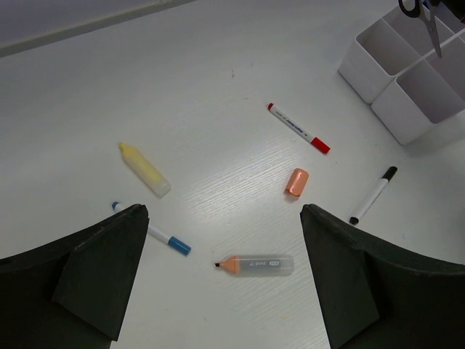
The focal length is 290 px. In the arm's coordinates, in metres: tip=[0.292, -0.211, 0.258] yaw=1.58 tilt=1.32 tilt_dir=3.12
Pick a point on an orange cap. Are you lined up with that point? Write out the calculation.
Orange cap: pixel (298, 181)
Where the gripper would land, going straight down: (213, 269)
Gap right in the image: about 0.120 m
Gap up in the image: about 0.120 m
Image right, in the arm's axes = (cos(yaw), sin(yaw)) = (cos(1.58), sin(1.58)) = (-0.009, 1.000)
Image up, in the arm's axes = (-sin(yaw), cos(yaw)) = (-1.000, -0.009)
Move = gap right * image right + gap up * image up = 0.120 * (-0.009, 1.000) + 0.120 * (-1.000, -0.009) = (-0.121, 0.119) m
Target = tip + move = (0.292, -0.211) + (-0.121, 0.119) = (0.171, -0.092) m
Length of the move = sqrt((-0.121)^2 + 0.119^2) = 0.170 m
Lined up (within 0.02 m)? 0.170 >= 0.02, so no
